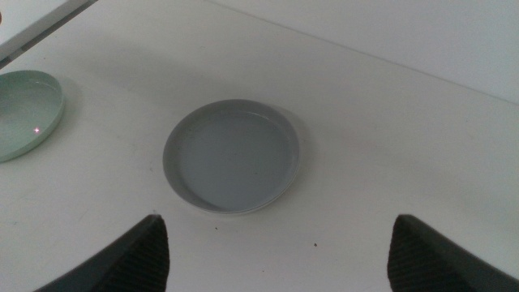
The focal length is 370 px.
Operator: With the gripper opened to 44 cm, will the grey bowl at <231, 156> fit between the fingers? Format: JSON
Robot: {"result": true}
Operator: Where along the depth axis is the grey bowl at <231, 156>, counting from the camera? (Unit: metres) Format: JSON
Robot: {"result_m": 0.508}
